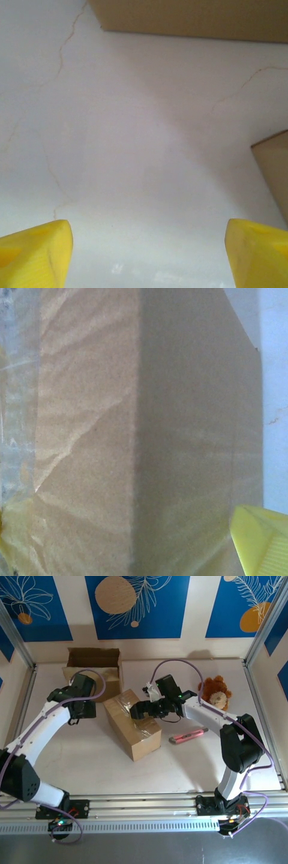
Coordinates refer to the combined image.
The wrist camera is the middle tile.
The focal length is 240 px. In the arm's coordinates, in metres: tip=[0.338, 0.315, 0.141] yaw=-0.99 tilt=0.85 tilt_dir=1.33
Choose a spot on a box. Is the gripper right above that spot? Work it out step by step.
Box: pixel (103, 408)
Spot straight below the gripper: (116, 516)
Error right in the picture ≈ 0.019 m (measured parallel to the ground, though from here the point appears left of the landing spot)
Error up in the picture ≈ 0.036 m
Picture right, in the arm's axes = (cos(yaw), sin(yaw)) = (cos(-0.99), sin(-0.99)) = (0.549, -0.836)
Picture up, in the arm's axes = (-sin(yaw), cos(yaw)) = (0.836, 0.549)
Move = error right · picture right + error up · picture up = 0.019 · (0.549, -0.836) + 0.036 · (0.836, 0.549) = (0.041, 0.004) m
New position = tip + move = (0.338, 0.315) + (0.041, 0.004) = (0.379, 0.319) m
Distance to move = √(0.041² + 0.004²) = 0.041 m
Lined up (within 0.02 m)? 0.041 ≥ 0.02, so no
